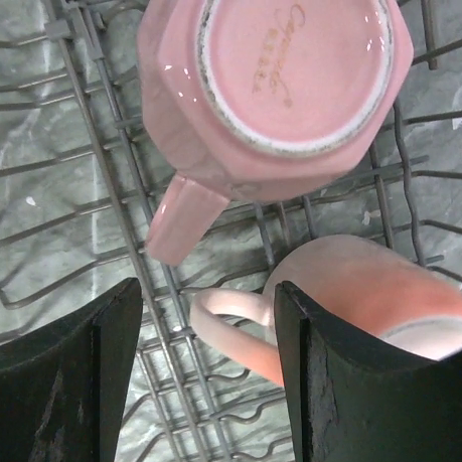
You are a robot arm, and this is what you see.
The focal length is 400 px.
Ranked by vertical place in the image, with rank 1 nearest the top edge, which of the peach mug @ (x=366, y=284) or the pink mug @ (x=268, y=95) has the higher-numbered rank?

the peach mug

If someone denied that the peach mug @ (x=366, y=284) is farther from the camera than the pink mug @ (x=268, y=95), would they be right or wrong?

wrong

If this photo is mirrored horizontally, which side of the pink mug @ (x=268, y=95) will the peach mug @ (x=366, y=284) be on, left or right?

left

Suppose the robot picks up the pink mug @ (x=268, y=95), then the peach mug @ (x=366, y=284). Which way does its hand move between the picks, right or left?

right

